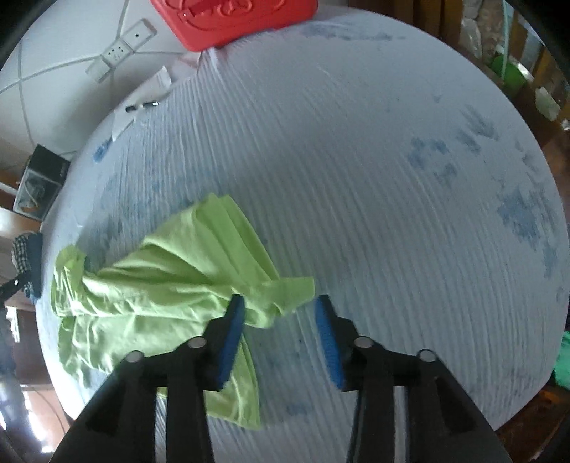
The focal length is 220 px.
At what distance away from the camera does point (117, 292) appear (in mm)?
190

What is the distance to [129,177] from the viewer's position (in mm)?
268

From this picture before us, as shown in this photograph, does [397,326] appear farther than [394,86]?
No

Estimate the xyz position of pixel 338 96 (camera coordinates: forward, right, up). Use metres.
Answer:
(0.193, 0.061, 0.156)

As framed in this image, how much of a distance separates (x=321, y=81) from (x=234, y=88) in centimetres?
11.8

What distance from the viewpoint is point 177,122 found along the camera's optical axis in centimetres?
26.1

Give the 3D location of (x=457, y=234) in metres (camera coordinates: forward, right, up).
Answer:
(0.136, 0.142, 0.006)

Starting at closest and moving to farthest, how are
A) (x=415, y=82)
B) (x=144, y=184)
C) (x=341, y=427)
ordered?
(x=341, y=427) → (x=415, y=82) → (x=144, y=184)

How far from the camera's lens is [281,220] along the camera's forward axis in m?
0.18

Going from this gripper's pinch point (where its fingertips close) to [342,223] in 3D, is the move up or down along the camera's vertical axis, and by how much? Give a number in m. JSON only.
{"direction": "up", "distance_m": 0.051}

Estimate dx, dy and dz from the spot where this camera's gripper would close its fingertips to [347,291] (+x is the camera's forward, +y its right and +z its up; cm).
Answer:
(2.5, 4.7, 0.1)

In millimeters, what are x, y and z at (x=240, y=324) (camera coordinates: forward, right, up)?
(99, -20, -39)

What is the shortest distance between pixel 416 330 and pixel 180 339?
0.20 m

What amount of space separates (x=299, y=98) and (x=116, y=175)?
1.026 feet

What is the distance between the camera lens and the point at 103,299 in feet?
0.65

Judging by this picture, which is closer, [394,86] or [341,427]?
[341,427]

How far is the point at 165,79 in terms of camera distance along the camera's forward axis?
1.031 feet

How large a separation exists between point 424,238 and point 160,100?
450 millimetres

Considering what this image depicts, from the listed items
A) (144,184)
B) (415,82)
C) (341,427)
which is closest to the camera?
(341,427)

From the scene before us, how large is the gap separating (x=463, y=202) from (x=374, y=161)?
0.290 ft

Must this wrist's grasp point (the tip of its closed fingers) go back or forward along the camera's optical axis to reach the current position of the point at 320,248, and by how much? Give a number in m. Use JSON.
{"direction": "forward", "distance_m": 0.038}

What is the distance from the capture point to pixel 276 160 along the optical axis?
195 millimetres

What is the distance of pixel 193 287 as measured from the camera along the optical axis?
0.556ft

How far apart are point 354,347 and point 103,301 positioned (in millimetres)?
279

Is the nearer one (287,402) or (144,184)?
(287,402)

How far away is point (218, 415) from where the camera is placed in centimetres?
14.8

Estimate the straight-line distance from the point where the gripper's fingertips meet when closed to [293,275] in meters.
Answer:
0.04
